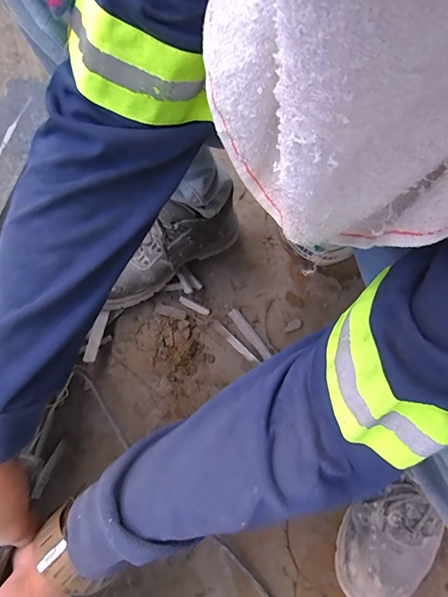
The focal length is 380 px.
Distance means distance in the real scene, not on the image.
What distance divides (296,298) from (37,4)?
532 mm

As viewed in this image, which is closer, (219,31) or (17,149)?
(219,31)

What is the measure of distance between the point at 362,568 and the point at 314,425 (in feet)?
1.070

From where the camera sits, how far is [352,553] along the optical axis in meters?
0.467

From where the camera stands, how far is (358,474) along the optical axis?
0.783 ft

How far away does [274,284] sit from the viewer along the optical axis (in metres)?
0.692

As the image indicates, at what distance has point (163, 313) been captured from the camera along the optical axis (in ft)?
2.060

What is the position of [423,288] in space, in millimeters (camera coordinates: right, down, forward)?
(105, -5, 199)

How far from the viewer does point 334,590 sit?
1.613 feet

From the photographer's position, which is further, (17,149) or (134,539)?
(17,149)

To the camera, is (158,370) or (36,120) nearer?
(36,120)

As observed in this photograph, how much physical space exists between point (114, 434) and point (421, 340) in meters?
0.498

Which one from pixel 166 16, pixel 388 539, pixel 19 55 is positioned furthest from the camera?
pixel 19 55

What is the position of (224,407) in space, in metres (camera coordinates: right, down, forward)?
(0.000, 0.083, 0.286)

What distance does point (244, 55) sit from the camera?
0.198 m

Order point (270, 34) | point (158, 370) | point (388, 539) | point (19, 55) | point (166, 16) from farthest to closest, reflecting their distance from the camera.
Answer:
point (19, 55)
point (158, 370)
point (388, 539)
point (166, 16)
point (270, 34)

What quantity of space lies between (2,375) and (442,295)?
0.869 ft

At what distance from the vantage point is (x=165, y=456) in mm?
280

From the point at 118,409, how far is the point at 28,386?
1.079ft

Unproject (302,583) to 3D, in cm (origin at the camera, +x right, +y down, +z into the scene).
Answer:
(10.2, 37.3, 49.3)

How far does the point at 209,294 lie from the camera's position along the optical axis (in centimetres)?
67.1

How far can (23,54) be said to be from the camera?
861 mm

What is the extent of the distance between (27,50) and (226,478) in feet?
3.361
